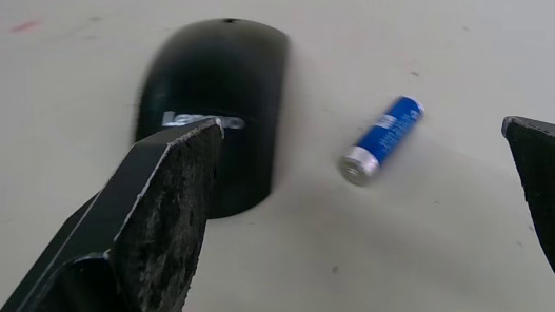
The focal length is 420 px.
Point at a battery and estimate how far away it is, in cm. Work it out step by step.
Position in the image: (376, 145)
Edges: (370, 129), (393, 151)
Size in the image = sqrt((393 - 370)^2 + (151 - 129)^2) = 32 px
Actual size ≈ 1.3 cm
Depth = focal length * actual size / size in the image = 420 * 1.3 / 32 = 17.1 cm
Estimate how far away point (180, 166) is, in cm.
7.6
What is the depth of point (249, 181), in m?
0.150
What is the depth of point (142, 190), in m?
0.063
